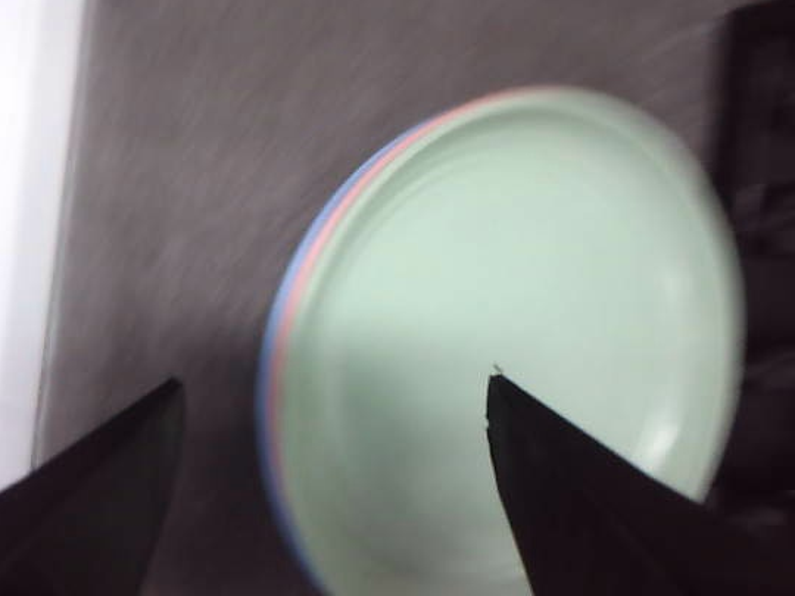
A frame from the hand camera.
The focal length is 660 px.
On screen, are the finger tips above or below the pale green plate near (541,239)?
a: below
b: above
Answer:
a
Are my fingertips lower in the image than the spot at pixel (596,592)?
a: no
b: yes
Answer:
a
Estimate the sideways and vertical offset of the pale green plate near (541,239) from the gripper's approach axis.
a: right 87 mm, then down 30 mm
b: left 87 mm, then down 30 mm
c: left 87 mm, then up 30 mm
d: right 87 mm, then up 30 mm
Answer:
a
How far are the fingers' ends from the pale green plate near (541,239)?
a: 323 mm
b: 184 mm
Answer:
b
